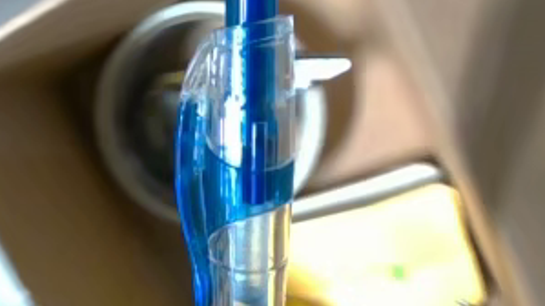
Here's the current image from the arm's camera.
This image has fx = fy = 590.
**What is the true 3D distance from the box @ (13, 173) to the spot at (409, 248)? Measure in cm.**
Roughly 15.2 centimetres

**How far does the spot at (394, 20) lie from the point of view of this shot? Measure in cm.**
Roughly 24.0 centimetres

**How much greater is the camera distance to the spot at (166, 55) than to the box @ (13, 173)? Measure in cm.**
Roughly 5.4 centimetres

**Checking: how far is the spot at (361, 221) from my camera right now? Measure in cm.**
Roughly 23.6 centimetres

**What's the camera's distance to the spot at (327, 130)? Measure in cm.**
Roughly 25.3 centimetres

